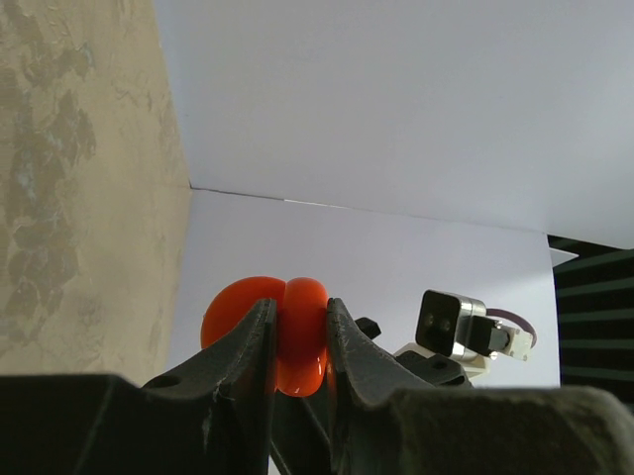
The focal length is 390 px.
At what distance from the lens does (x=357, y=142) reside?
2.117 ft

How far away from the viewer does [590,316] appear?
2080 mm

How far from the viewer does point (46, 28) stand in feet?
0.635

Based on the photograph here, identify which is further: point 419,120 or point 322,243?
point 322,243

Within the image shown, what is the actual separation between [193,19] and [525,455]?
49.6 cm

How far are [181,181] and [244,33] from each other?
298mm

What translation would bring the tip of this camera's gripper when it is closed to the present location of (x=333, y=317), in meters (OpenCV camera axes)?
(0.012, -0.002, -0.032)

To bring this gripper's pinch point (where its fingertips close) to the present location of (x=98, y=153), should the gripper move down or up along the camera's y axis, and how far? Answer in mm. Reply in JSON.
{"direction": "up", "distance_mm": 88}

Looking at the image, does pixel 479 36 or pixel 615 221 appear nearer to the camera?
pixel 479 36

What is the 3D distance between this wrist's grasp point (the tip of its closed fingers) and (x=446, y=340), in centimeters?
14.4

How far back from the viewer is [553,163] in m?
0.687

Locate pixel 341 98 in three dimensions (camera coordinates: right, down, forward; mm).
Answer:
(27, -201, 544)

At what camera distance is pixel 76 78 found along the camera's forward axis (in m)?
0.232

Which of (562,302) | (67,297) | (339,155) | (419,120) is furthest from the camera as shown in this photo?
(562,302)

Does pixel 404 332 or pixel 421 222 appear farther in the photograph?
pixel 421 222

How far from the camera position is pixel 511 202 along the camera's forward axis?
85.2 centimetres

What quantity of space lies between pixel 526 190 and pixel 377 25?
1.761 ft

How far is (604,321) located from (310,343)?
2.448m

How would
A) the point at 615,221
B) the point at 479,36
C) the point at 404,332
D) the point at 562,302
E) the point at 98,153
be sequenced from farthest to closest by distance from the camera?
the point at 562,302, the point at 615,221, the point at 404,332, the point at 479,36, the point at 98,153

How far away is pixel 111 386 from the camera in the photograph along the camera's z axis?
0.033m

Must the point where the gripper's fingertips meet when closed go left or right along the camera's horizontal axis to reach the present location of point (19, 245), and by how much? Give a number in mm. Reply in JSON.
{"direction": "left", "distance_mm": 144}

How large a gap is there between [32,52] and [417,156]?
591 millimetres

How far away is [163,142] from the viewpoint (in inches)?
19.33

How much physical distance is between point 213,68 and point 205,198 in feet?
1.273

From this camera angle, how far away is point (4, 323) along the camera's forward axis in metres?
0.186

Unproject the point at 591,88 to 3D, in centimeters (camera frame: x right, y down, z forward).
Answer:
(35.7, -20.2, 50.4)

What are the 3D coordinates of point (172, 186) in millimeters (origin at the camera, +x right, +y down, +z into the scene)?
(-228, -83, 588)
